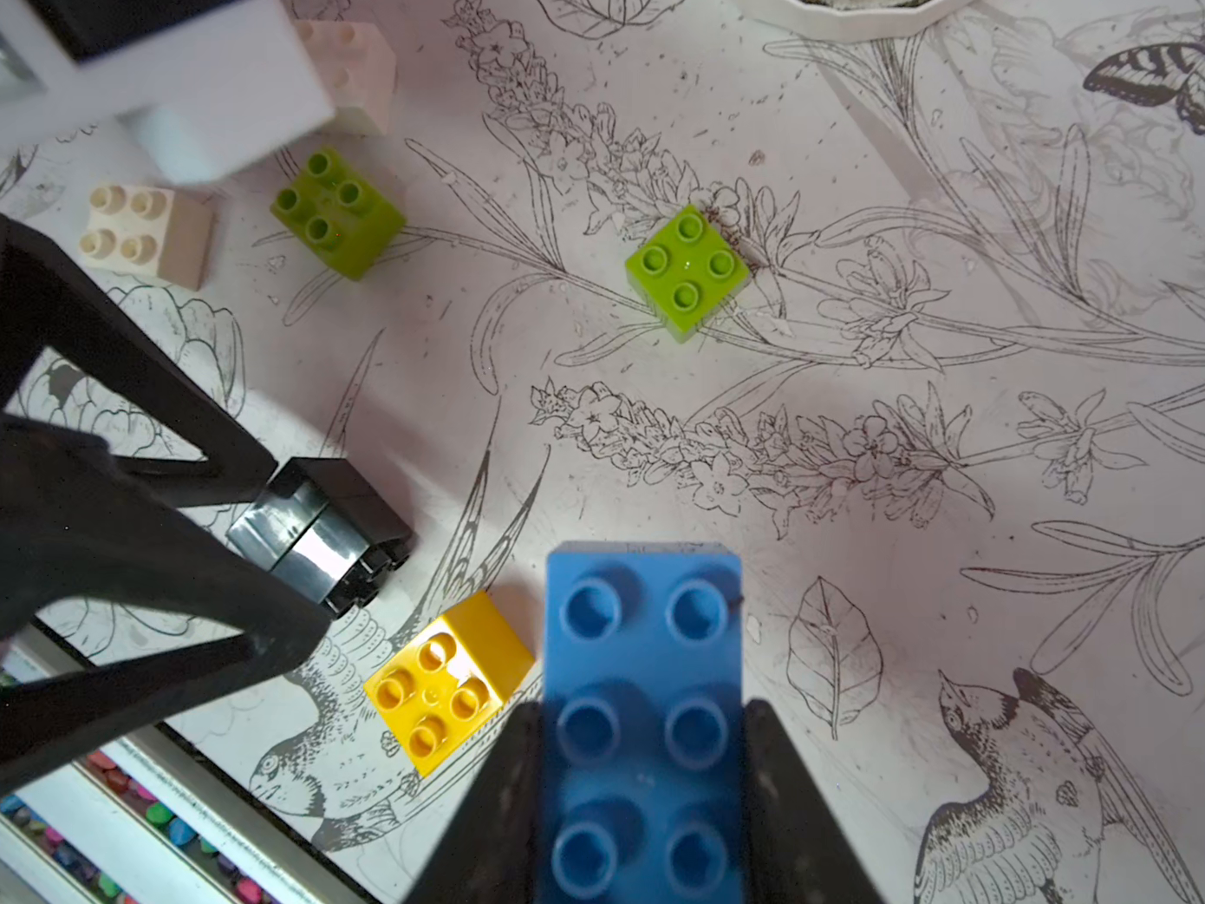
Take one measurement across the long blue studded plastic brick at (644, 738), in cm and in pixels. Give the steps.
Real size ≈ 2.8 cm
Endpoints: (546, 738), (739, 738)
Apparent size = 739 - 546 = 193 px
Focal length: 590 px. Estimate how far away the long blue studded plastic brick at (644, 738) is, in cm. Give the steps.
Distance = focal length · real size / apparent size = 590 · 2.8 / 193 = 8.6 cm
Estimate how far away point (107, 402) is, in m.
0.23
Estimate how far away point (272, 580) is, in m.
0.12
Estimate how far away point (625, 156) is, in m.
0.23
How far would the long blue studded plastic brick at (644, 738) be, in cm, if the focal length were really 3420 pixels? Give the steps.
Distance = focal length · real size / apparent size = 3420 · 2.8 / 193 = 49.6 cm
